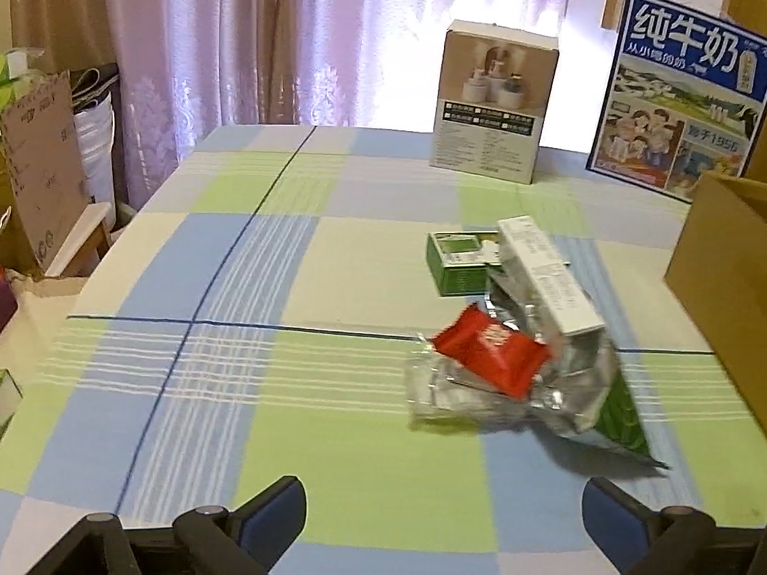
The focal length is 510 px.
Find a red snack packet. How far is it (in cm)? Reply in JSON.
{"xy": [492, 351], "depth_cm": 30.5}
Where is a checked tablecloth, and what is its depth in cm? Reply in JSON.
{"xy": [253, 351], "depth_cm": 34.0}
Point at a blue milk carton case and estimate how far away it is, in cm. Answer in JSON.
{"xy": [692, 94], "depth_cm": 53.6}
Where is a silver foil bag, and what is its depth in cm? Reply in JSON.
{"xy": [574, 378], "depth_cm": 30.1}
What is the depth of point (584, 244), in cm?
50.7
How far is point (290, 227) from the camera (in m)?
0.461
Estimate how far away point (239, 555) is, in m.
0.078
